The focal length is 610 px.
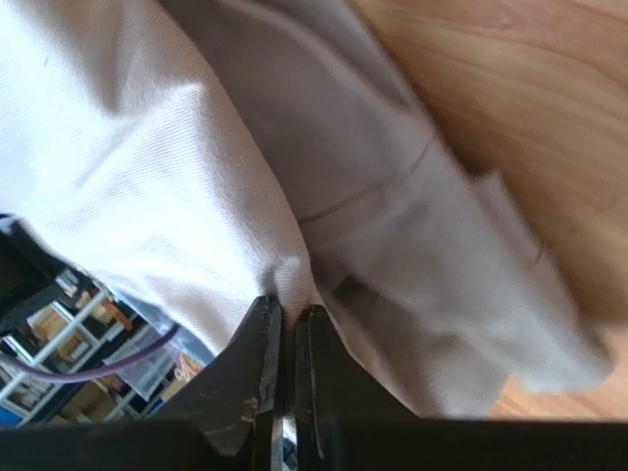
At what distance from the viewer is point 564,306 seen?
0.170m

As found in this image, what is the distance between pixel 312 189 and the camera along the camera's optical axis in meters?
0.169

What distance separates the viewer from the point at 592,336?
177mm

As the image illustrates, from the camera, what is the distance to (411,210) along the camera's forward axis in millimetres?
164

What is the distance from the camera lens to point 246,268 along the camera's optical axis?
5.81 inches

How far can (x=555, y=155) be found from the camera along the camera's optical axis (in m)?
0.139

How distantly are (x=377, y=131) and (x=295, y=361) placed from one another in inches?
2.93

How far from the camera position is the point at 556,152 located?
0.137m

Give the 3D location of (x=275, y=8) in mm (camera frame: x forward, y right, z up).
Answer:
(156, -10, 58)

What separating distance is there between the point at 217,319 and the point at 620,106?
0.392ft

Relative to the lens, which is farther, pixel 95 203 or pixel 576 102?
pixel 95 203

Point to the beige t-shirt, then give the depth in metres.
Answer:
[123,140], 0.156 metres

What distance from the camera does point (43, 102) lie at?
0.541 feet

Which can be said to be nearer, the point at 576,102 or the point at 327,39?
the point at 576,102

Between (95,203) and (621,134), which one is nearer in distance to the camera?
(621,134)

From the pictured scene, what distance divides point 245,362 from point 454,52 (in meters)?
0.082

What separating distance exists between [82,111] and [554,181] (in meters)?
0.119

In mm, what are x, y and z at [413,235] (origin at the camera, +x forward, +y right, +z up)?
(167, 27, 0)
